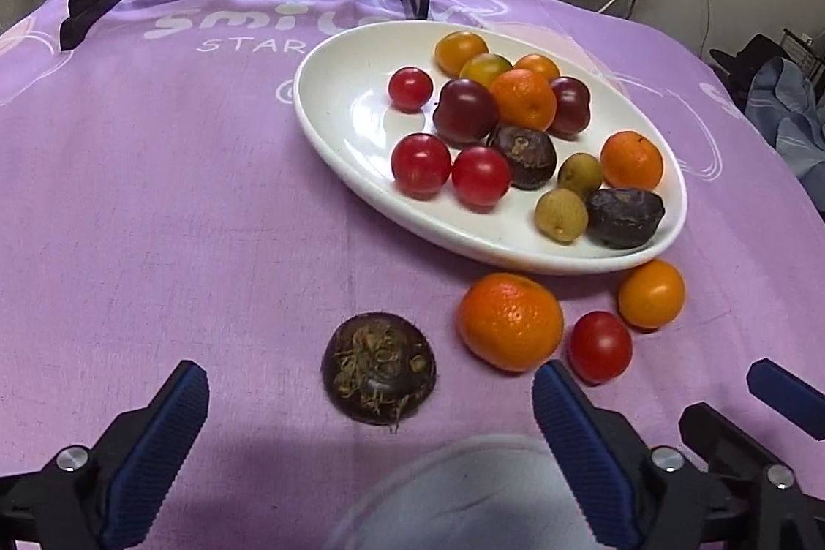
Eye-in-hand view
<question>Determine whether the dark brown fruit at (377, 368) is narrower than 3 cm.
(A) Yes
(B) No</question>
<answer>B</answer>
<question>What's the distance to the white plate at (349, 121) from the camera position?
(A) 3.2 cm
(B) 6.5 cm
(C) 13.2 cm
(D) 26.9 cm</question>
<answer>D</answer>
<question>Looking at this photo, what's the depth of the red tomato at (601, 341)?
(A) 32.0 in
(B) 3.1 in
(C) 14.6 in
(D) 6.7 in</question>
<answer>D</answer>
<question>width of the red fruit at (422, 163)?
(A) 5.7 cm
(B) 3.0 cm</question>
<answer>B</answer>
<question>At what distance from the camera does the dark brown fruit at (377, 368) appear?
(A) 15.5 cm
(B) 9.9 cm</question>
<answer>A</answer>
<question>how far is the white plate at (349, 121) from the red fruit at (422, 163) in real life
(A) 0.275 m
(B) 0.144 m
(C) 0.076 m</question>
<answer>C</answer>
